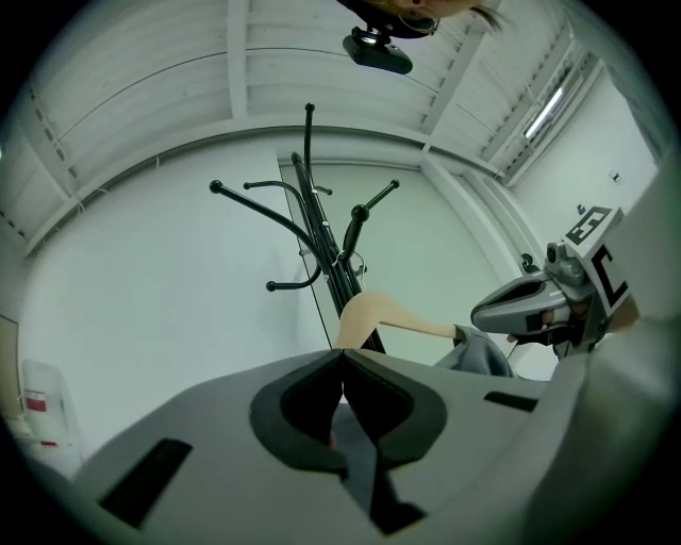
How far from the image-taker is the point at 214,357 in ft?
1.32

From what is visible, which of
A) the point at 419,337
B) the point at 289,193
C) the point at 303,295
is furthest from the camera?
the point at 289,193

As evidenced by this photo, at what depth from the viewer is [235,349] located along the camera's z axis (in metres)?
0.43

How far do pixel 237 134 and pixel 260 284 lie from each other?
4.664ft

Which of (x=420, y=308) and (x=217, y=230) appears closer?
(x=217, y=230)

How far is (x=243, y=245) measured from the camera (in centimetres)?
59.8

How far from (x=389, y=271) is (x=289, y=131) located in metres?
1.43

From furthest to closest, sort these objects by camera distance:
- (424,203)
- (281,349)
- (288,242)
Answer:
(424,203)
(288,242)
(281,349)

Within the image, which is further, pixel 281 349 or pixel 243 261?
pixel 243 261

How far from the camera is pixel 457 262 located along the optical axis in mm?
1031

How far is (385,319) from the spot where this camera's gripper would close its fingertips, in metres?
0.11

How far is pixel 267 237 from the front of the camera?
631 mm

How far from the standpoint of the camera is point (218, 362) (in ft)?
1.30

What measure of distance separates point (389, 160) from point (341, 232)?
3.838 ft

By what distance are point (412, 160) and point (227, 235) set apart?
189.4cm

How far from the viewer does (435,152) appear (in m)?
1.58

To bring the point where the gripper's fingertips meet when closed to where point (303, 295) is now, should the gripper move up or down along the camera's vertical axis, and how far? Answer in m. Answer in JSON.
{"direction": "down", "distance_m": 0.037}

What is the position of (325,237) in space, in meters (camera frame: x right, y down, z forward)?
(-0.030, -0.061, 0.298)

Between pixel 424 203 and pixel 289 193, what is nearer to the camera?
pixel 289 193

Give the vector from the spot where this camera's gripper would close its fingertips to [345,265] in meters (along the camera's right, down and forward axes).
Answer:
(-0.001, -0.061, 0.165)

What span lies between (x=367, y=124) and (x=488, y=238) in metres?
1.49

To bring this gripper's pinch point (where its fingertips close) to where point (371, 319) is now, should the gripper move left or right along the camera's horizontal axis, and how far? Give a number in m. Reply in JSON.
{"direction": "right", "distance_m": 0.031}

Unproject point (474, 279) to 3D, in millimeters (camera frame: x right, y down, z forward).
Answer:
(1000, 70, 1002)

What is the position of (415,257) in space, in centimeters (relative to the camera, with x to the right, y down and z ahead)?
(47.3, -8.3, 96.3)

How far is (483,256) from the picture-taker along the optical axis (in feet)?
3.80

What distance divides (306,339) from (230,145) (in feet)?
4.87

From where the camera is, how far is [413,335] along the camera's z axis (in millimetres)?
730
